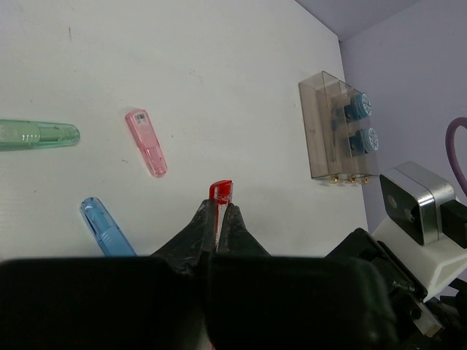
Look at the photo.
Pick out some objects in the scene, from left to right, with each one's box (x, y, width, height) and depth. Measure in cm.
green highlighter: [0, 120, 80, 31], 25.2 cm
blue highlighter: [80, 198, 56, 59], 29.5 cm
pink highlighter: [125, 109, 42, 68], 34.0 cm
clear plastic box: [299, 71, 80, 113], 73.6 cm

